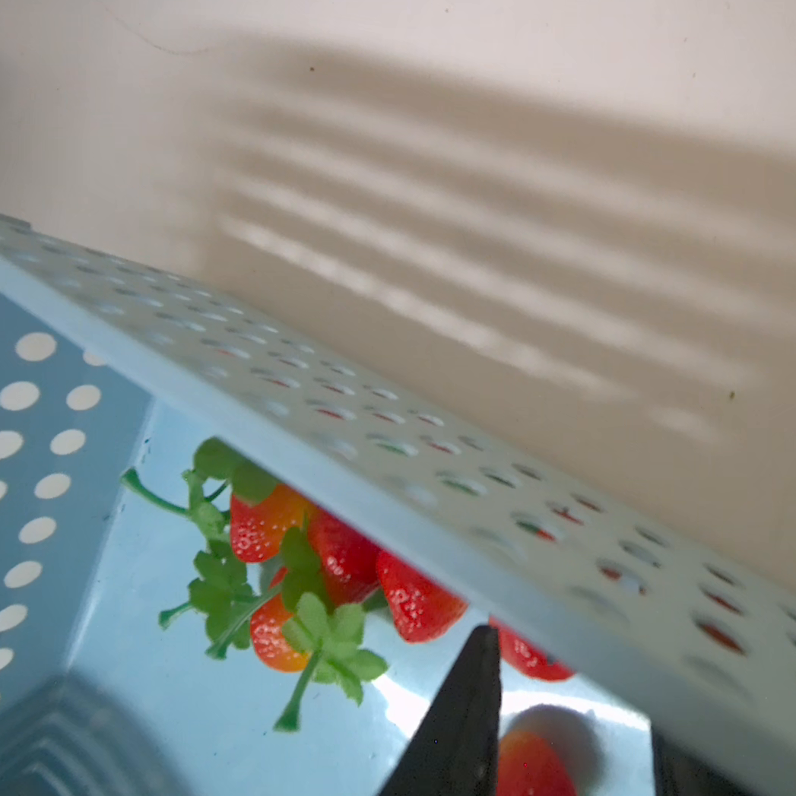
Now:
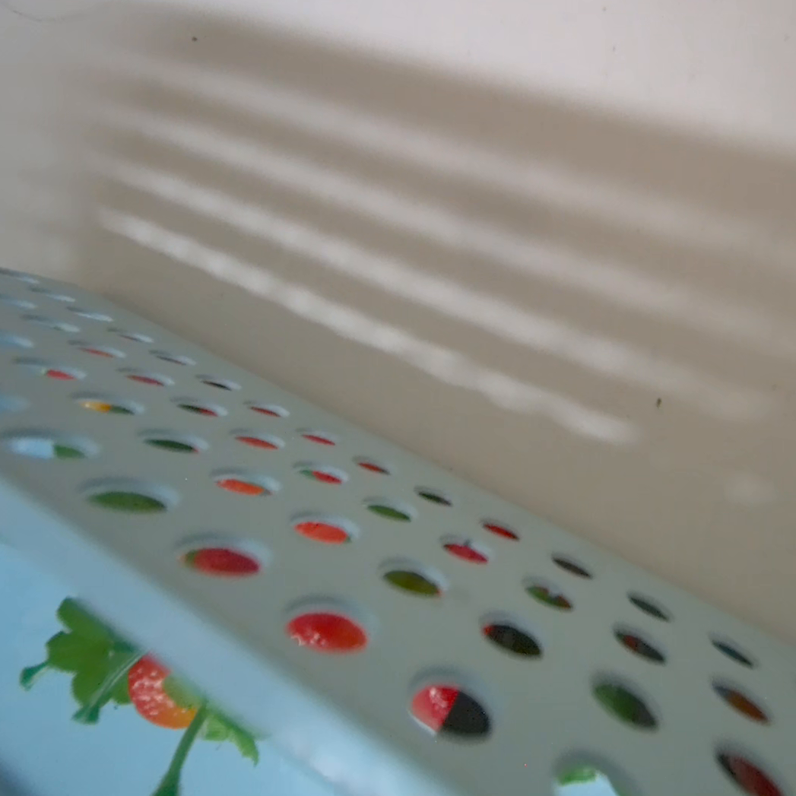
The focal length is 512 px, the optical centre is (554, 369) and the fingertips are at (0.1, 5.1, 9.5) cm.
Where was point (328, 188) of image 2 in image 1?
[426, 201]
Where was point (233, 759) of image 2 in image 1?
[338, 701]
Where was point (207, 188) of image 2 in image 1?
[318, 200]
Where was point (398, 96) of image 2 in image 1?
[493, 118]
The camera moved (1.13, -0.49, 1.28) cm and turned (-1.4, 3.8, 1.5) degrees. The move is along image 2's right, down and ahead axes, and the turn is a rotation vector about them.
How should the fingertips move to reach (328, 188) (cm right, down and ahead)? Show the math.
Match in image 1: (426, 201)
Lens distortion: small
Without the rotation = (426, 201) rotated by (1.4, -3.8, -1.5) degrees = (383, 188)
Disparity in x = 383 - 328 = 55 px
Pixels from centre = 383 - 554 = -171 px
Depth = (focal length * move right - pixels from centre * move ahead) / disparity = (512 * 1.13 - (-171) * 1.28) / 55 = (578.56 - (-218.88)) / 55 = 797.44 / 55 = 14.5 cm
Right of the camera ~ -6.4 cm
Down from the camera ~ -4.8 cm
From the fingertips = (right, down, depth) - fingertips = (-6.4, -4.8, 14.5) - (0.1, 5.1, 9.5) = (-6.5, -9.9, 5.0) cm
If I closed now, would that point be between the fingertips? no
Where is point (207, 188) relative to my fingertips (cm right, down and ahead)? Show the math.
Match in image 1: (318, 200)
Lens distortion: small
Without the rotation = (318, 200) rotated by (1.4, -3.8, -1.5) degrees = (268, 187)
Disparity in x = 268 - 207 = 61 px
Pixels from centre = 268 - 554 = -286 px
Depth = (focal length * move right - pixels from centre * move ahead) / disparity = (512 * 1.13 - (-286) * 1.28) / 61 = (578.56 - (-366.08)) / 61 = 944.64 / 61 = 15.5 cm
Right of the camera ~ -10.6 cm
Down from the camera ~ -5.1 cm
From the fingertips = (right, down, depth) - fingertips = (-10.6, -5.1, 15.5) - (0.1, 5.1, 9.5) = (-10.7, -10.2, 6.0) cm
If I closed now, would that point be between the fingertips? no
